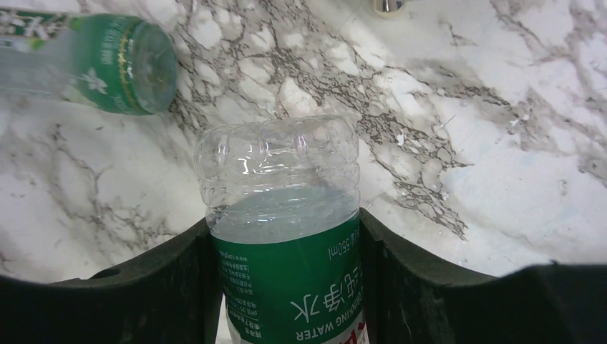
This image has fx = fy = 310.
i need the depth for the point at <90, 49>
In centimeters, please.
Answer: 18.2
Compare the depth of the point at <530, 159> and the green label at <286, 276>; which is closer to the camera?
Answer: green label at <286, 276>
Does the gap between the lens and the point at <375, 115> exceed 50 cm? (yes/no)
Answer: No
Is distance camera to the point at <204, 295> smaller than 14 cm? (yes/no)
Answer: Yes
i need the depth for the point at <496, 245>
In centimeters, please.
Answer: 23.9
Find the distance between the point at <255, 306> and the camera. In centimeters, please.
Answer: 9.8
